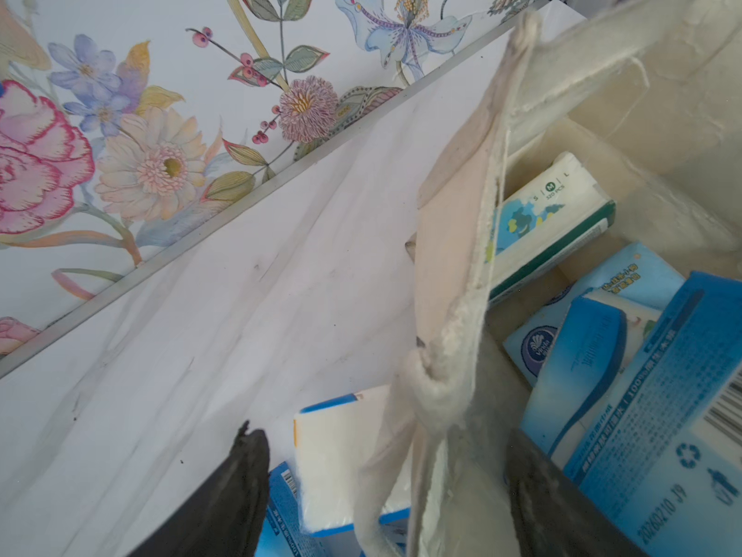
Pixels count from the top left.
planar fingertip move to the light blue pack at 702,461 (centimetres; positive means right and down) ... [+10.8, +1.5]
the blue-and-white tissue pack at 634,275 side-to-side offset from the fingertips (centimetres; positive means right) ... +17.9
end effector to the light blue pack at 702,461 axial (centimetres) ... 0.6
fingertip plane to the blue-and-white tissue pack at 634,275 (centimetres) ... 13.8
